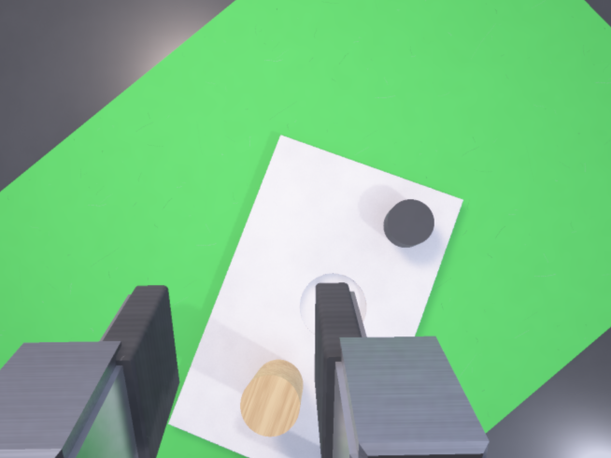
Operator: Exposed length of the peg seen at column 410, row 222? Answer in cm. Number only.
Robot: 2.1
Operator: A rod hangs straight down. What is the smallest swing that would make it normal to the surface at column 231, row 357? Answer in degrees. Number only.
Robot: 0
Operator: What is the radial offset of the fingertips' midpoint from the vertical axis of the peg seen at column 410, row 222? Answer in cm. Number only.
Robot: 9.3
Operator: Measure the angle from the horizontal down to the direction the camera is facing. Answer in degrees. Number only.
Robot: 83
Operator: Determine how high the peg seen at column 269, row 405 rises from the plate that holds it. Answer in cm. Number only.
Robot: 5.9
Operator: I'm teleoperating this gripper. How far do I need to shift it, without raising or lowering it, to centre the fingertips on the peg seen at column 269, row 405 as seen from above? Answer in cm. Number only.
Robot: 5.7
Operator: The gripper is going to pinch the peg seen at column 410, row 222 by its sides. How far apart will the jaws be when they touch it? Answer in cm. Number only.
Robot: 3.0
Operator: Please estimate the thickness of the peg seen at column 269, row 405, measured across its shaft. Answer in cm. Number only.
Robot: 3.4
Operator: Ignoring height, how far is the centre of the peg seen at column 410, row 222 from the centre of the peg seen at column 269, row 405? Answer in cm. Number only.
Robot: 14.0
